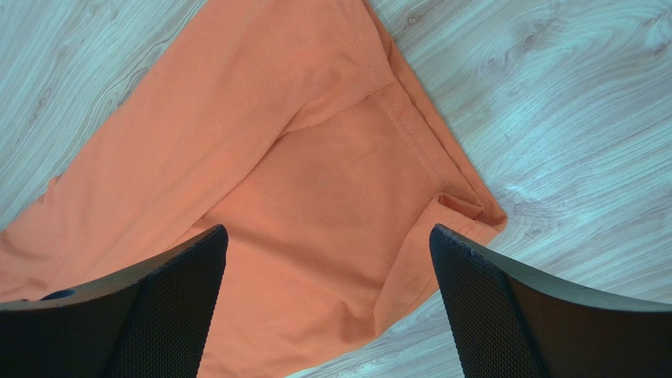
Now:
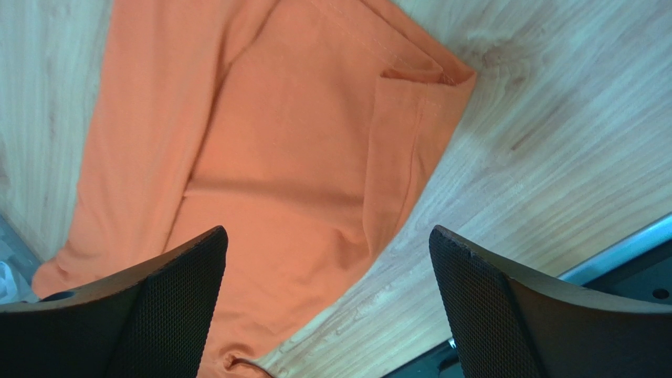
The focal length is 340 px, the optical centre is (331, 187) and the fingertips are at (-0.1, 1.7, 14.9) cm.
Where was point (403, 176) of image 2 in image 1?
[425, 277]
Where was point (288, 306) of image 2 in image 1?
[266, 358]
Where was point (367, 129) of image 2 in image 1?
[404, 230]
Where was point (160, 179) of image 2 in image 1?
[165, 206]
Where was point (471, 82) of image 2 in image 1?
[502, 225]
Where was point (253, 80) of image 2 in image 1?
[307, 154]
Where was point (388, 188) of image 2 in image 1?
[409, 283]
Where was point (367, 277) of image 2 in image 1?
[359, 349]
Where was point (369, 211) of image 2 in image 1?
[385, 298]
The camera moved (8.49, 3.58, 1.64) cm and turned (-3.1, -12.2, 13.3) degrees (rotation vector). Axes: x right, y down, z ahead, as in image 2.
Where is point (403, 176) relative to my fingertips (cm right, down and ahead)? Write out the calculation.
In image 1: (425, 277)
Lens distortion: small
Corrected for the turn = (425, 277) rotated by (3.1, 12.2, -13.3) degrees = (525, 230)
Parallax in x = 525 − 403 = 122 px
Pixels from centre = 525 − 331 = 194 px
Depth = (focal length × move right − pixels from centre × move ahead) ÷ parallax = (340 × 8.49 − 194 × 1.64) ÷ 122 = (2886.6 − 318.16) ÷ 122 = 2568.44 ÷ 122 = 21.1 cm
Right of the camera = (x − centre x) × depth ÷ focal length = (403 − 331) × 21.1 ÷ 340 = 4.5 cm
Down from the camera = (y − centre y) × depth ÷ focal length = (176 − 187) × 21.1 ÷ 340 = -0.7 cm
Offset = (right, down, depth) − fingertips = (4.5, -0.7, 21.1) − (-0.1, 1.7, 14.9) = (4.6, -2.4, 6.2) cm
Is that point where the fingertips would close? no
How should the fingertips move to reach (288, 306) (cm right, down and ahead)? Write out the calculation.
In image 1: (266, 358)
Lens distortion: small
Corrected for the turn = (266, 358) rotated by (3.1, 12.2, -13.3) degrees = (377, 336)
Parallax in x = 377 − 288 = 89 px
Pixels from centre = 377 − 331 = 46 px
Depth = (focal length × move right − pixels from centre × move ahead) ÷ parallax = (340 × 8.49 − 46 × 1.64) ÷ 89 = (2886.6 − 75.44) ÷ 89 = 2811.16 ÷ 89 = 31.6 cm
Right of the camera = (x − centre x) × depth ÷ focal length = (288 − 331) × 31.6 ÷ 340 = -4.0 cm
Down from the camera = (y − centre y) × depth ÷ focal length = (306 − 187) × 31.6 ÷ 340 = 11.1 cm
Offset = (right, down, depth) − fingertips = (-4.0, 11.1, 31.6) − (-0.1, 1.7, 14.9) = (-3.9, 9.4, 16.7) cm
Is that point where the fingertips would close? no
